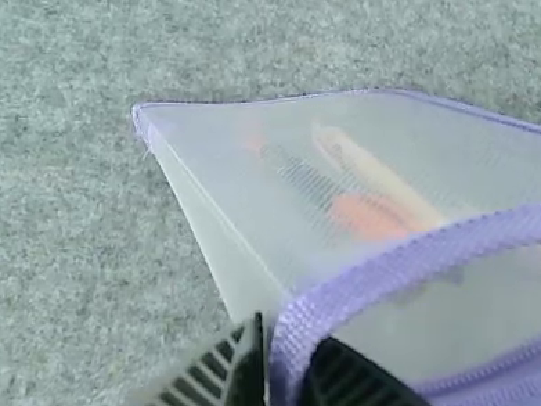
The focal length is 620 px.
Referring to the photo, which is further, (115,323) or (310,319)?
(115,323)

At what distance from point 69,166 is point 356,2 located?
0.541ft

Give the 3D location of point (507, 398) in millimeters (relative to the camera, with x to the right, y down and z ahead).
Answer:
(60, 50, 154)

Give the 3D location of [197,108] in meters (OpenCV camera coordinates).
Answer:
(-0.031, -0.040, 0.273)

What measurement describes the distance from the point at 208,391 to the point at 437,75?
0.256 meters

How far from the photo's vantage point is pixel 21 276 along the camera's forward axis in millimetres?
289

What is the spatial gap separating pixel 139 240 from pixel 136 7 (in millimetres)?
115

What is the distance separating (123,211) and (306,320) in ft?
0.647

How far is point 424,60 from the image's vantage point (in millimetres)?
323

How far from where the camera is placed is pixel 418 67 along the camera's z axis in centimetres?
32.2

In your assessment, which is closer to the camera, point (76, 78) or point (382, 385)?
point (382, 385)

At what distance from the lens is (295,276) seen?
0.123 metres

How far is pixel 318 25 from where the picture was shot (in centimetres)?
32.2

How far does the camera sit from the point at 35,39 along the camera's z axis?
1.017 feet

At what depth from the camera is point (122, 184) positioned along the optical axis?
300mm

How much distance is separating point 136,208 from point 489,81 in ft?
0.626

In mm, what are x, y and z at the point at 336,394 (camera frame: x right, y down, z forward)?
(12, 33, 108)

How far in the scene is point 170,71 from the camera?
12.27 inches

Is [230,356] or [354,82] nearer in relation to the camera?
[230,356]

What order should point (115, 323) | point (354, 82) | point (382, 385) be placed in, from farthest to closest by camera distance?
point (354, 82) > point (115, 323) > point (382, 385)

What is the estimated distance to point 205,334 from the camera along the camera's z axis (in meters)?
0.289

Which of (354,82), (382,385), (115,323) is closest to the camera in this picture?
(382,385)

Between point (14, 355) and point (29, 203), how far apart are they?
6.8cm
